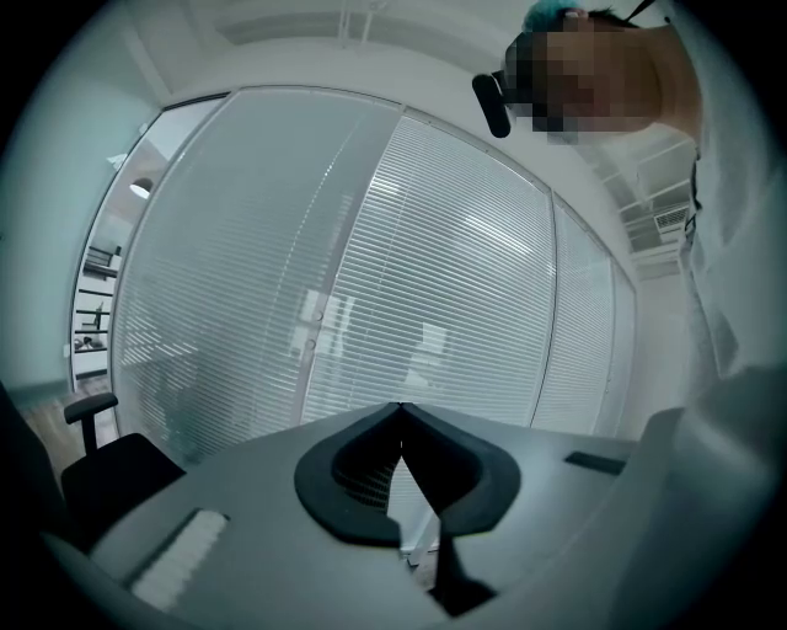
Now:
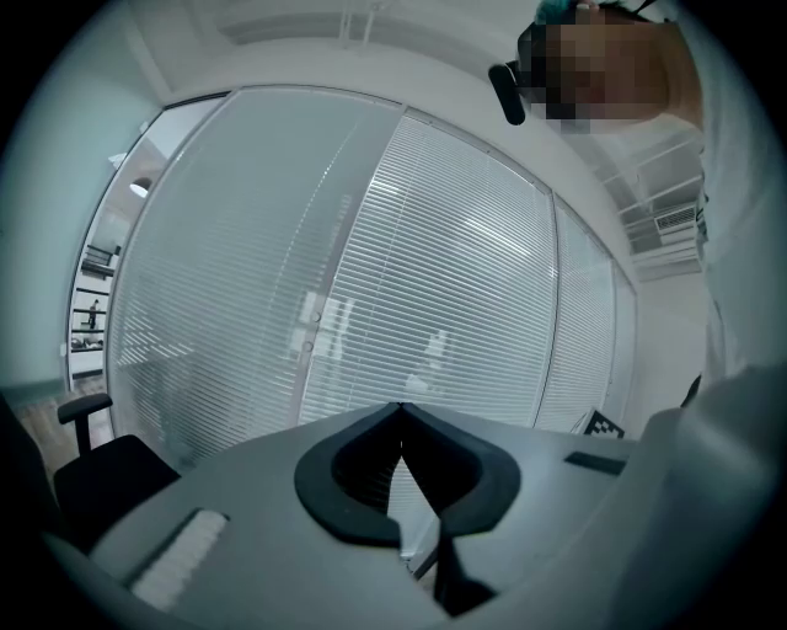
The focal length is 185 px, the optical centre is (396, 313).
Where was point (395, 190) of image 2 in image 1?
[394, 189]
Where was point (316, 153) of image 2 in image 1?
[317, 154]
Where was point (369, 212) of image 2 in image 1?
[369, 212]
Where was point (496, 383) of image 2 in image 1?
[494, 380]
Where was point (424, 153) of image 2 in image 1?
[424, 153]
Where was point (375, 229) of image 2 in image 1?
[375, 229]
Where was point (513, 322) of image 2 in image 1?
[511, 320]
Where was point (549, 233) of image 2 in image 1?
[547, 231]
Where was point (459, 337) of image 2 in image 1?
[458, 335]
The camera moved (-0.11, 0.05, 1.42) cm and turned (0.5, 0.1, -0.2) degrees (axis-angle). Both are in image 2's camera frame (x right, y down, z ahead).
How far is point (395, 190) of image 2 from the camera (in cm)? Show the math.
In image 1: (394, 189)
Lens distortion: too large to triangulate
Depth by eye ≈ 66.1 cm
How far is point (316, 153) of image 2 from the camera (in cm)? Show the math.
In image 1: (317, 154)
Lens distortion: too large to triangulate
Depth by eye ≈ 59.4 cm
